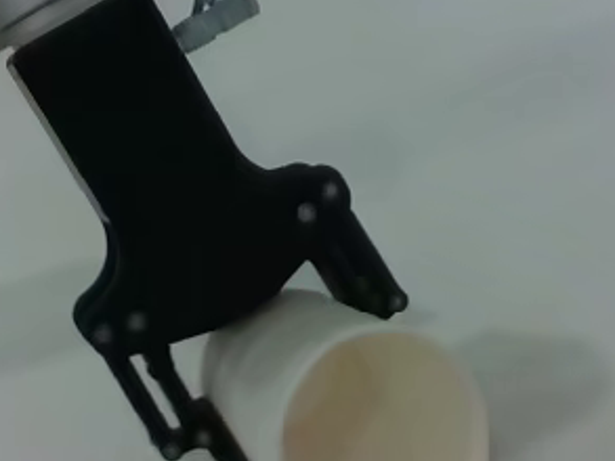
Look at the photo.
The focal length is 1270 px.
Measured from the camera, the closer of the point at <91, 22> and the point at <380, 286> is the point at <91, 22>.
Looking through the camera, the cup at <378, 457> is about 0.386 m away.
The distance between the lens and the point at <78, 227> is 0.567 m.
Relative to the camera, the point at <523, 359> sits at a depth of 0.445 m.
The distance between the lens and the point at <210, 78> is 0.668 m.
The point at <546, 74> lies at roughly 0.610 m from the camera.
In camera coordinates, the point at <76, 277> has a depth of 0.534 m.
